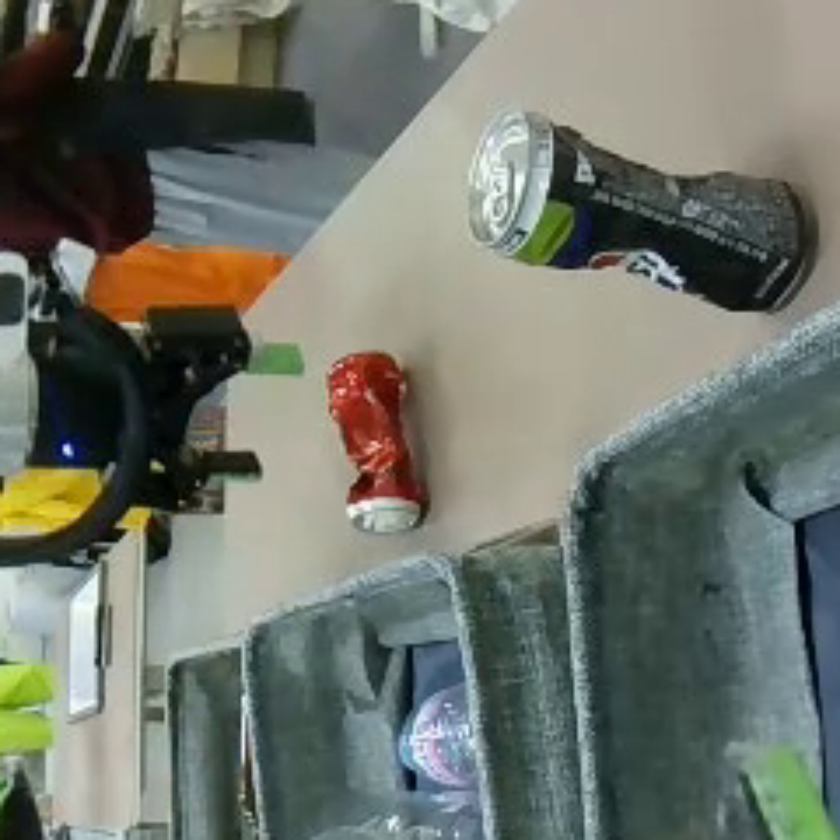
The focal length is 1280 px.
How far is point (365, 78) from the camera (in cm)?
347.5
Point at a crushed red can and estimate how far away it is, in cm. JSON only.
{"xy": [390, 502], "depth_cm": 82.7}
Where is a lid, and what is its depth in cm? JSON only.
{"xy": [512, 155], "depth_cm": 46.3}
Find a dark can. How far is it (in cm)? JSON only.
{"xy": [561, 204], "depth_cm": 44.8}
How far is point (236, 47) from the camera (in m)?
4.184
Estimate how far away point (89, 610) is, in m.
2.851
